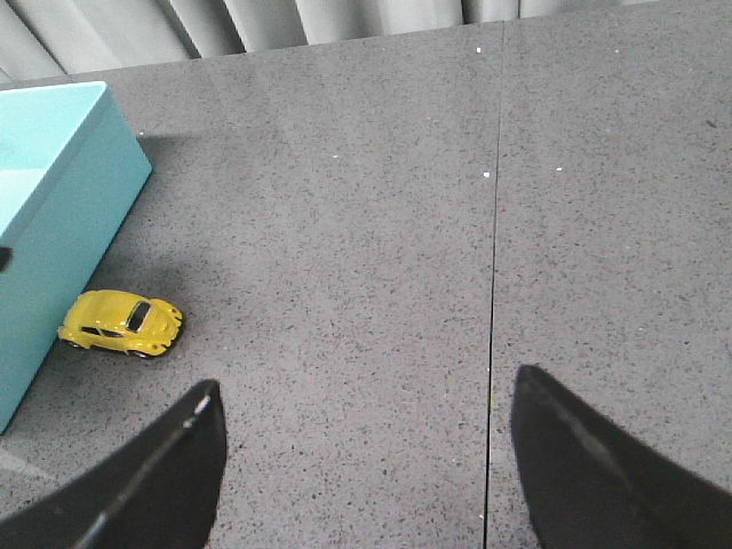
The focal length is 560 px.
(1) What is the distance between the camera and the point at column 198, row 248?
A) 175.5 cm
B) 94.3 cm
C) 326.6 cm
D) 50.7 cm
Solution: D)
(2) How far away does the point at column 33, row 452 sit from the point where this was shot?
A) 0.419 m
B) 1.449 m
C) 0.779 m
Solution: A)
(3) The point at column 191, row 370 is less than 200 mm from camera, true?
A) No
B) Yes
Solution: A)
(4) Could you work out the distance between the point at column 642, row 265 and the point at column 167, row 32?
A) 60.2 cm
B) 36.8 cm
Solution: A)
